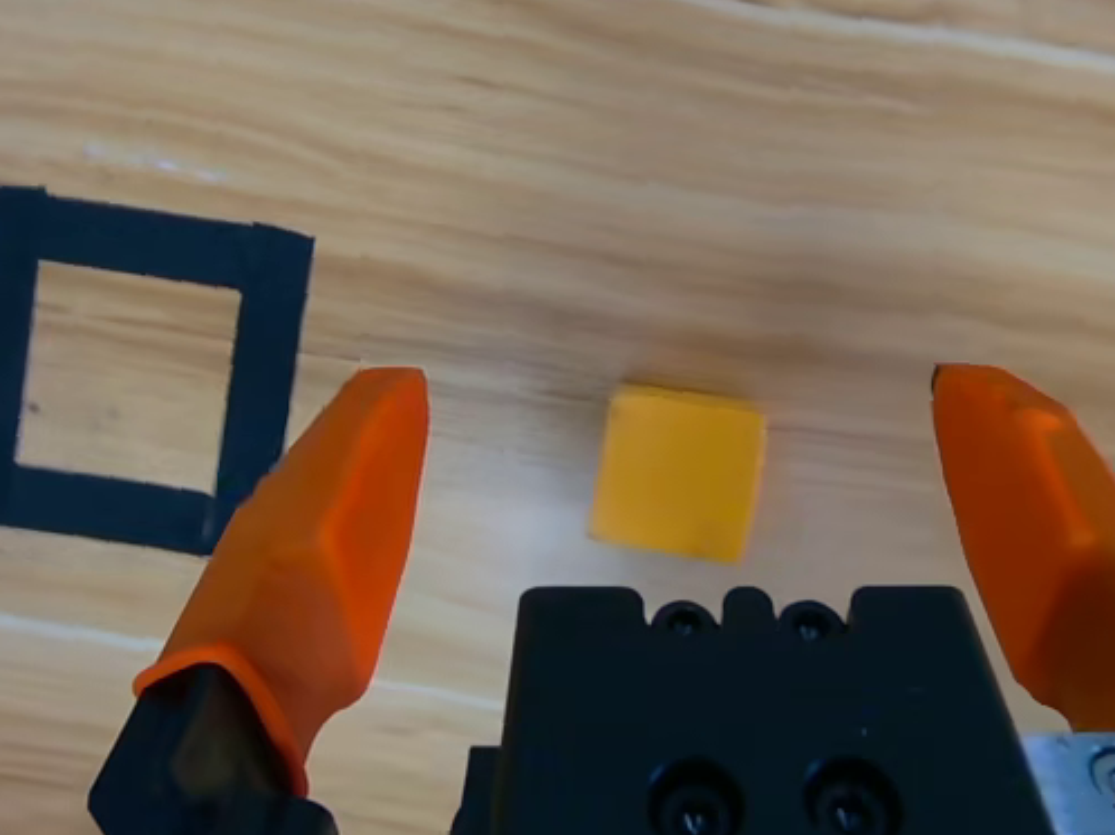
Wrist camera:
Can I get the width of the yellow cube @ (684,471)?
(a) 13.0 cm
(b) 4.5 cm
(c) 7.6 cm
(b) 4.5 cm
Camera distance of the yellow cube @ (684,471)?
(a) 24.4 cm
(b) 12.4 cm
(a) 24.4 cm
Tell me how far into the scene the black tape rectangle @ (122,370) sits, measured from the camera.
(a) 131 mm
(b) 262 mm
(b) 262 mm
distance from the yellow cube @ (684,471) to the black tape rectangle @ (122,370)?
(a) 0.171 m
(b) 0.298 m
(a) 0.171 m
